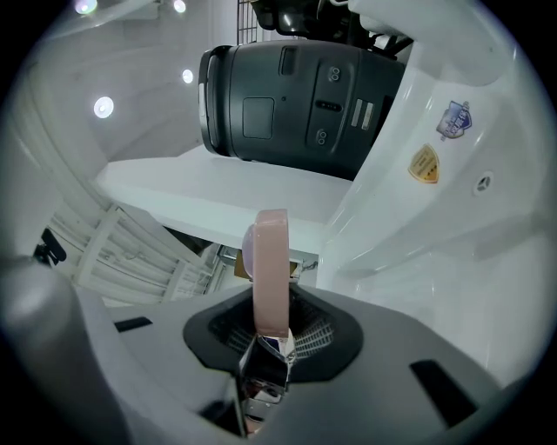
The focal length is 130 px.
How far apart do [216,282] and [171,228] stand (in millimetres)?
2445

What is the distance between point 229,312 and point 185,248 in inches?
109.31

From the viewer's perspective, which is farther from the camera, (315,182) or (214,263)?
(214,263)

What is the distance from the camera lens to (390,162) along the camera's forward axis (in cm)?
12.9

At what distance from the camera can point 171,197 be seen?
396mm

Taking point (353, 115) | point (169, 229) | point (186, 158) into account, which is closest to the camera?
point (353, 115)

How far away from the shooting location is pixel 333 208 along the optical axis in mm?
380

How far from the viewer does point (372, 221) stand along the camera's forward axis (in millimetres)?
170

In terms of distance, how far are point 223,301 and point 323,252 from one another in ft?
1.054

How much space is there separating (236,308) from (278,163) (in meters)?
0.571

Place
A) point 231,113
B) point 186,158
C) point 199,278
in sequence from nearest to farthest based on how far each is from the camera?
point 231,113 → point 186,158 → point 199,278

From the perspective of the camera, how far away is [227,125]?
0.454m

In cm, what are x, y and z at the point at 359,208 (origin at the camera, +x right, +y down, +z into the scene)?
(13.6, -2.3, 20.3)

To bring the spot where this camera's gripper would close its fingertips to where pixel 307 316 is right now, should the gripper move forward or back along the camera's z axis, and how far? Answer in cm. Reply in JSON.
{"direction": "back", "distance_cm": 3.2}

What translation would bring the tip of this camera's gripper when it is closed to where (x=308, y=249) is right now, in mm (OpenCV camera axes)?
(118, 53, 374)

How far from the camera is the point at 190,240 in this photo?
2332 millimetres

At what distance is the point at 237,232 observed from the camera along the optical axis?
49.1cm

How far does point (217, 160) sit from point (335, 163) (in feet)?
1.636

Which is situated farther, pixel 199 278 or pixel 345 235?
pixel 199 278

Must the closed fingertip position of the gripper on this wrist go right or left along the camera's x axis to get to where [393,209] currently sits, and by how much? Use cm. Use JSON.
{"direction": "right", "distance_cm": 14.6}

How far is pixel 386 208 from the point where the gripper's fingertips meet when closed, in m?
0.166

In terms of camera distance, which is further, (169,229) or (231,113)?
(169,229)

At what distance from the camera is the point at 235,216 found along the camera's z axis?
40.0 centimetres

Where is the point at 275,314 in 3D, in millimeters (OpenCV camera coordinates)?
(-2, 62, 78)

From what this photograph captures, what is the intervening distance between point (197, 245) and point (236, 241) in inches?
74.80

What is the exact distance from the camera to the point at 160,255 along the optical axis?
5.934 ft

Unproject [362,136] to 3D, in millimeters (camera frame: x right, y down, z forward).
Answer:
(303, -309, 379)
